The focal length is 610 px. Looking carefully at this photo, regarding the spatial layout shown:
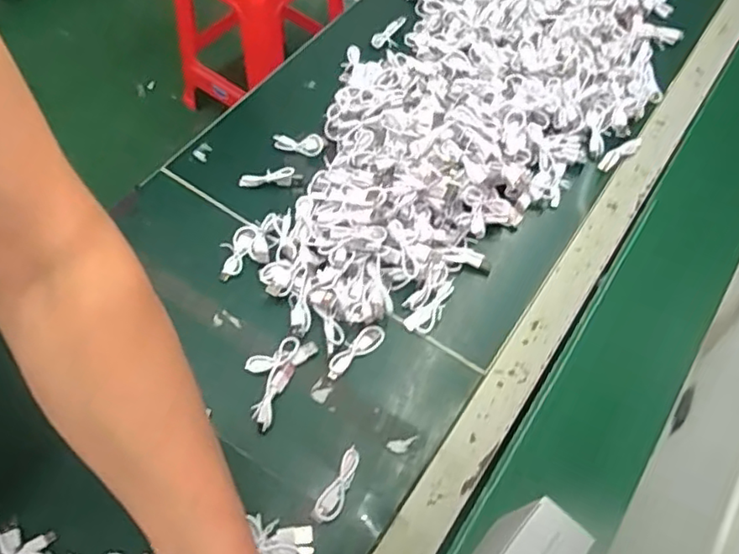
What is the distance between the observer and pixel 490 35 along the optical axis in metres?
0.741

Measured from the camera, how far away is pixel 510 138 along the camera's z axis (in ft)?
2.083

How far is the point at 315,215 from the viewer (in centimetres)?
58.9

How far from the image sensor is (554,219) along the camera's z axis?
2.156 ft

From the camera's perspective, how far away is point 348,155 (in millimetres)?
642

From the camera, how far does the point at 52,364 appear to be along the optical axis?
1.038ft

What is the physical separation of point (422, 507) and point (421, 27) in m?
0.577

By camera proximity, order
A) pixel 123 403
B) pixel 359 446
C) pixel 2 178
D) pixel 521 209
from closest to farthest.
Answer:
pixel 2 178 → pixel 123 403 → pixel 359 446 → pixel 521 209

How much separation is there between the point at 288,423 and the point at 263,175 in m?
0.272

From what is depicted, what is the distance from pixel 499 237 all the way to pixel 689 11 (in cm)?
89.1

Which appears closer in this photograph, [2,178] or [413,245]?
[2,178]

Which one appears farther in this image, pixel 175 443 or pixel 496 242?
pixel 496 242

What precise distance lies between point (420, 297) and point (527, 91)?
27.5 centimetres

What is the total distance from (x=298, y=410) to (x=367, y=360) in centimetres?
7.6

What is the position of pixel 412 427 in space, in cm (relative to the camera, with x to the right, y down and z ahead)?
(3.7, 12.8, 52.0)

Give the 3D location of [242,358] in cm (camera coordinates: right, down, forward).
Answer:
(-11.3, 7.3, 54.5)

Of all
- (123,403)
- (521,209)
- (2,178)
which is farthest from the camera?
(521,209)

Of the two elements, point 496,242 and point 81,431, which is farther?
point 496,242

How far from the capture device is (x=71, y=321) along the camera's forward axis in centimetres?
30.6

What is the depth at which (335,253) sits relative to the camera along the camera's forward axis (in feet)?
1.880

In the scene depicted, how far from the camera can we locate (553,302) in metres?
0.587

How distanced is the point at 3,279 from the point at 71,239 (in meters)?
0.041

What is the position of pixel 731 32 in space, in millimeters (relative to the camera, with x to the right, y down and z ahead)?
(484, -328, 818)
